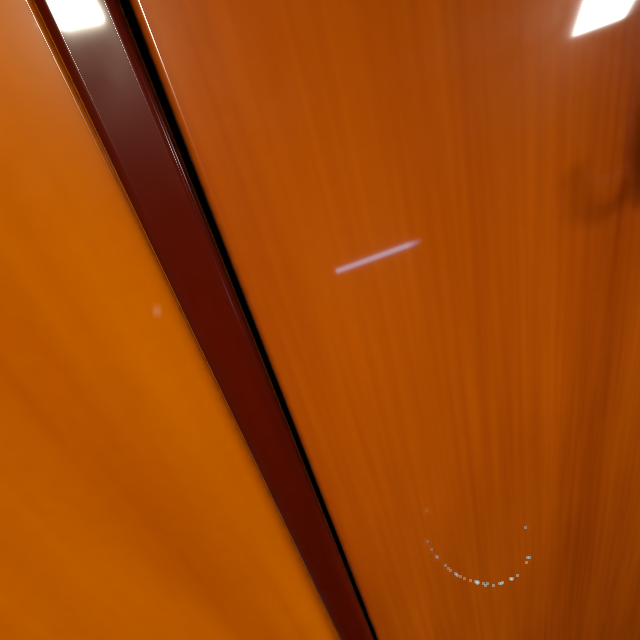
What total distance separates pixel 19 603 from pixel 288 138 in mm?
246

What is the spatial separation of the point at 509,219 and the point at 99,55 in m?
0.19

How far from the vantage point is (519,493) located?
0.26 metres

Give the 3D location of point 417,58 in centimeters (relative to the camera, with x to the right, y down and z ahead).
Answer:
(4.0, -10.7, 13.3)

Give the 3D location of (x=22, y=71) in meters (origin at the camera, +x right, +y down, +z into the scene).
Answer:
(-0.092, -0.077, 0.101)

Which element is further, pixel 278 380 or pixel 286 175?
pixel 278 380

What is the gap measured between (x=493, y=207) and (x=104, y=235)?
17.7 centimetres

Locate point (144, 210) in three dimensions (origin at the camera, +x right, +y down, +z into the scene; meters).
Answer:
(-0.064, -0.040, 0.118)

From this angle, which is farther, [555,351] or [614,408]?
[614,408]

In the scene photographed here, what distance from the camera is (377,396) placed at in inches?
7.17

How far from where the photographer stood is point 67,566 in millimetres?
158

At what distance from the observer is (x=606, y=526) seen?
330mm

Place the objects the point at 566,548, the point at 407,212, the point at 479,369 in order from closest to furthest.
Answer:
the point at 407,212 → the point at 479,369 → the point at 566,548

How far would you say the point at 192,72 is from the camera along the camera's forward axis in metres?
0.11

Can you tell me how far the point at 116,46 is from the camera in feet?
0.34

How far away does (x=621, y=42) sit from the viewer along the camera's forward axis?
161 mm

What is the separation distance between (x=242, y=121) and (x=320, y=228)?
0.05m

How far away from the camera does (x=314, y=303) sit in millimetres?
153

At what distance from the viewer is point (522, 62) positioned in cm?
14.8

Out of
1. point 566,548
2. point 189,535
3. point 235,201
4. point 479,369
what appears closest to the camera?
point 235,201

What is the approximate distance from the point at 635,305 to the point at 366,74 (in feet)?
0.81

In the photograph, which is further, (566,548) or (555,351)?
(566,548)

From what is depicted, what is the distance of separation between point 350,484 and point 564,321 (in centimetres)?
17.3
